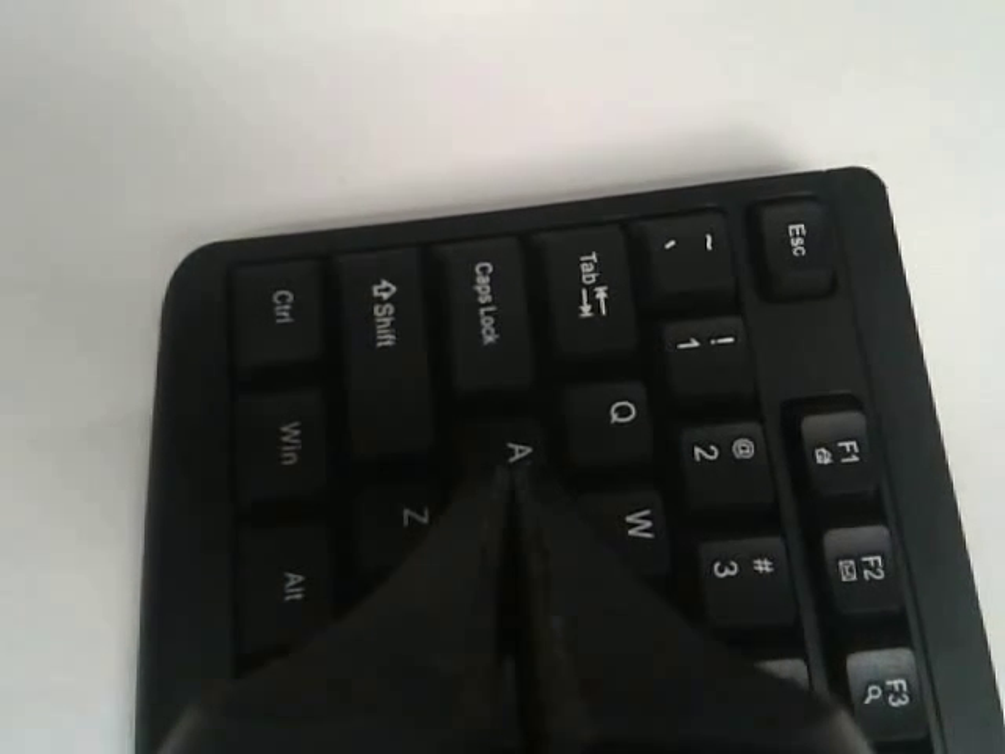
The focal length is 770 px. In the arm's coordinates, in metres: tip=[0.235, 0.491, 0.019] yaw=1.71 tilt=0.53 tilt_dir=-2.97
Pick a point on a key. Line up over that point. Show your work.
Key: at (518, 448)
Spot straight below the gripper: (508, 547)
Error right in the picture ~ 0.002 m
Error up in the picture ~ 0.018 m
Picture right, in the arm's axes = (cos(yaw), sin(yaw)) = (cos(1.71), sin(1.71)) = (-0.139, 0.990)
Picture up, in the arm's axes = (-sin(yaw), cos(yaw)) = (-0.990, -0.139)
Move = error right * picture right + error up * picture up = 0.002 * (-0.139, 0.990) + 0.018 * (-0.990, -0.139) = (-0.018, -0.001) m
Goal = tip + move = (0.235, 0.491) + (-0.018, -0.001) = (0.217, 0.490) m
Distance to move = sqrt((-0.018)**2 + (-0.001)**2) = 0.018 m
Lined up before moving (within 0.02 m)? 0.018 < 0.02, so yes
